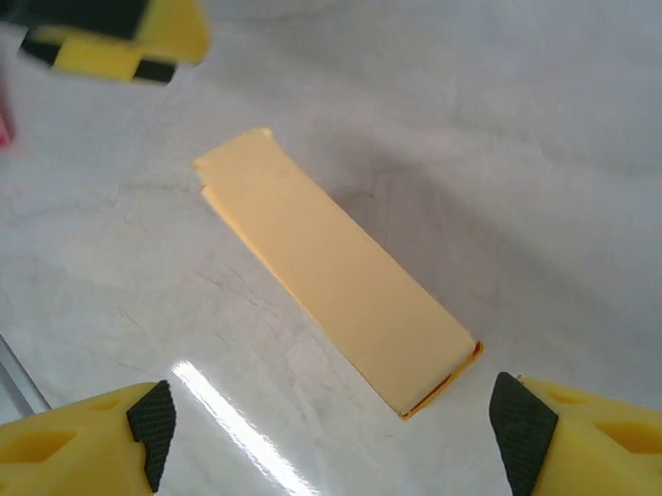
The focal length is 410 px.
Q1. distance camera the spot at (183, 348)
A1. 30.0 cm

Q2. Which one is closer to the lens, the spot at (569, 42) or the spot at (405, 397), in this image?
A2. The spot at (405, 397)

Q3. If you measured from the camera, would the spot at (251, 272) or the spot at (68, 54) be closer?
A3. The spot at (68, 54)

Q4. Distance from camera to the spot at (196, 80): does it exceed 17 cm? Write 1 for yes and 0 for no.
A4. 1

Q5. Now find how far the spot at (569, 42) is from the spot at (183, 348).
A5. 35.2 cm

